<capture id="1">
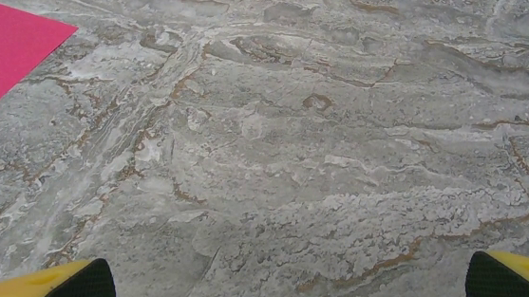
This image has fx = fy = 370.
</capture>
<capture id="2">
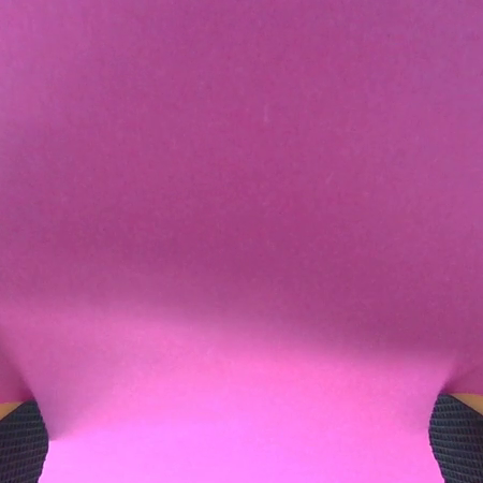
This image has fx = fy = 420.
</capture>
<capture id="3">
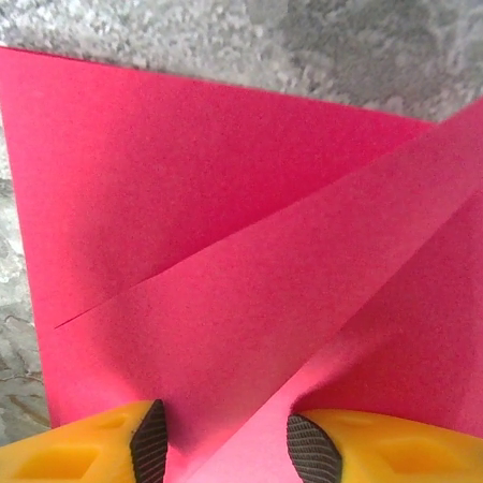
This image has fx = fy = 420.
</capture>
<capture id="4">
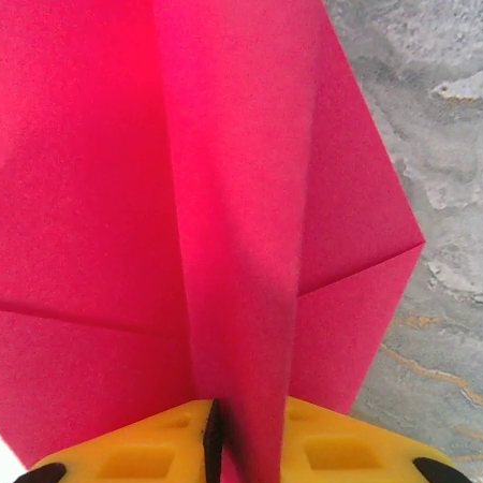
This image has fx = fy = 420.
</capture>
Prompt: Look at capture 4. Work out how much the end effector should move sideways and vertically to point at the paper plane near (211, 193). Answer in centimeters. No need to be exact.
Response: Approximately 0 cm left and 5 cm up.

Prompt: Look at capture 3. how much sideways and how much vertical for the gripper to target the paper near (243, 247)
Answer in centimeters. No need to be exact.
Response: Adjust 0 cm right and 4 cm up.

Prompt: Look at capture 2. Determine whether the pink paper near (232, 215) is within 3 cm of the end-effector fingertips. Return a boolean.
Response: False

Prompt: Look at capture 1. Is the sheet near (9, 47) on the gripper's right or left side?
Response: Left, as far as I can tell.

